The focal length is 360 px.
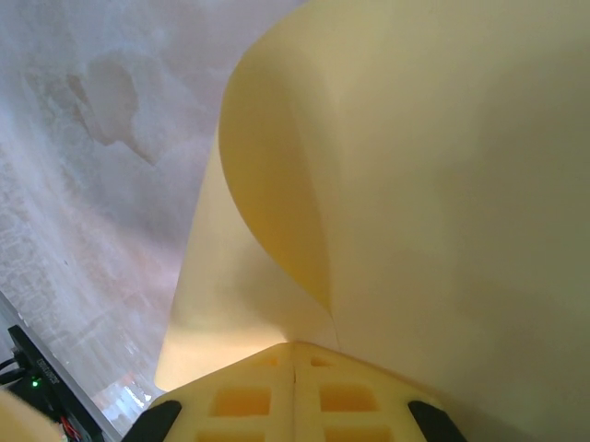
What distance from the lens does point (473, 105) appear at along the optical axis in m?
0.05

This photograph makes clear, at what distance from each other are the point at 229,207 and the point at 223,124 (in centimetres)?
1.9

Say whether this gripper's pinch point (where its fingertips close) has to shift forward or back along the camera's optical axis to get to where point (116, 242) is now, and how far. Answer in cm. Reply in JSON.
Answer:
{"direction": "forward", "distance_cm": 4.5}

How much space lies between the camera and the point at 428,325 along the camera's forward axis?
6.4 cm

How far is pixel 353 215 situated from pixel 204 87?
4.2cm

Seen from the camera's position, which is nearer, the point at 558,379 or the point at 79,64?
the point at 558,379

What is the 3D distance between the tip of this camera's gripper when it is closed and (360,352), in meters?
0.02

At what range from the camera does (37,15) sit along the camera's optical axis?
0.11 meters

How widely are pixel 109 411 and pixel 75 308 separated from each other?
11.6 centimetres

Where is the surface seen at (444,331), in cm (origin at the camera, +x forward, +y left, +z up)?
(6.2, -2.6, -1.8)

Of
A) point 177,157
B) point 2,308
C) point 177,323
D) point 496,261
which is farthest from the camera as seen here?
point 2,308

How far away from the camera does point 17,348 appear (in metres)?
0.40

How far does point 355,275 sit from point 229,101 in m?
0.04

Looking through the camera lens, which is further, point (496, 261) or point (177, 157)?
point (177, 157)

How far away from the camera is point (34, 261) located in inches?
9.54

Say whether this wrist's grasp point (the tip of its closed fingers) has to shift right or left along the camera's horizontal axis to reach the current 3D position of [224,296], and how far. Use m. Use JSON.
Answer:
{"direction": "left", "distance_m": 0.020}

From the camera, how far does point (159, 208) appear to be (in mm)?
108

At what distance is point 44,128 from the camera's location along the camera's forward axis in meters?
0.14

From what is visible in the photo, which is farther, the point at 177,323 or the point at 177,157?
the point at 177,323

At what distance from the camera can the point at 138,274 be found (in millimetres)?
137

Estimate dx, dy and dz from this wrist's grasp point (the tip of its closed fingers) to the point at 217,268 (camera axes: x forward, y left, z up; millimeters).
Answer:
(2, 21, 24)

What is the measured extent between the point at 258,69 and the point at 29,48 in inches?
4.23

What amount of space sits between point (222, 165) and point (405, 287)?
0.05 m

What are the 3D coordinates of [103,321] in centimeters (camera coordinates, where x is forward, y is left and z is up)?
(19.1, 10.2, -5.2)

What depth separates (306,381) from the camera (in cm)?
7.0

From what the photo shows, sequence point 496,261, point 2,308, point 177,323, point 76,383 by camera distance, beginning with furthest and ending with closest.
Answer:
point 2,308 → point 76,383 → point 177,323 → point 496,261

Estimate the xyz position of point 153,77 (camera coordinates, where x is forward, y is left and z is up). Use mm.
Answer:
(86, 34, 35)
